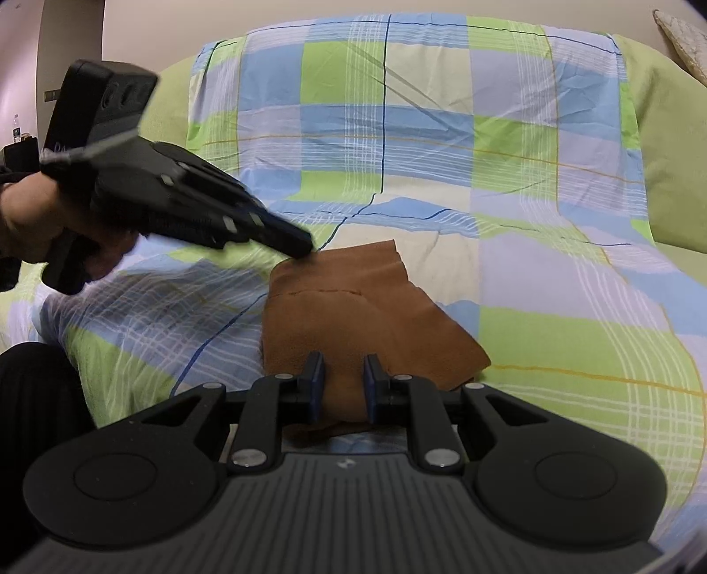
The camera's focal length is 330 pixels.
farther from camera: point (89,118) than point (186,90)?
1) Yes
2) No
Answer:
2)
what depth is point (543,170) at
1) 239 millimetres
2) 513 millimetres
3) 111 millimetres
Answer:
2)
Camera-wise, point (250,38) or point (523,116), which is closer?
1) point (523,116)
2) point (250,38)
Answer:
1)
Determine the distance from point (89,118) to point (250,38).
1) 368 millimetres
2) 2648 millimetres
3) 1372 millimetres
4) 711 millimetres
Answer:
4)
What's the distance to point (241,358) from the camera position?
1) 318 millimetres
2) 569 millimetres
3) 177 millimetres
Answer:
3)
